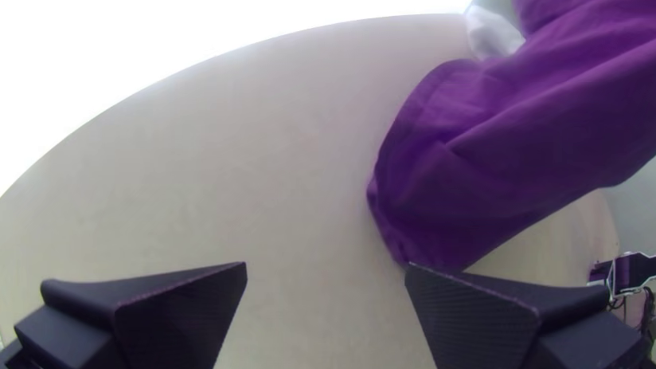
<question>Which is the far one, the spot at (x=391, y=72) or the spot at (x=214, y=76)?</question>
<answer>the spot at (x=391, y=72)</answer>
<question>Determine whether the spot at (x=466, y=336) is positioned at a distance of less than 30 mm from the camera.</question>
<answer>no</answer>
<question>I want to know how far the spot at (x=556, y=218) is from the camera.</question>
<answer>360 mm</answer>
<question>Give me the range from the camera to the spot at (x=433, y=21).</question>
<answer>472 mm</answer>
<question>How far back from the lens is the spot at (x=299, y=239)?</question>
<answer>266 mm</answer>
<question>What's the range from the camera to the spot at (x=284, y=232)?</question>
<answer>266 mm</answer>
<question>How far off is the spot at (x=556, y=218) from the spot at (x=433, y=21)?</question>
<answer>452 mm</answer>
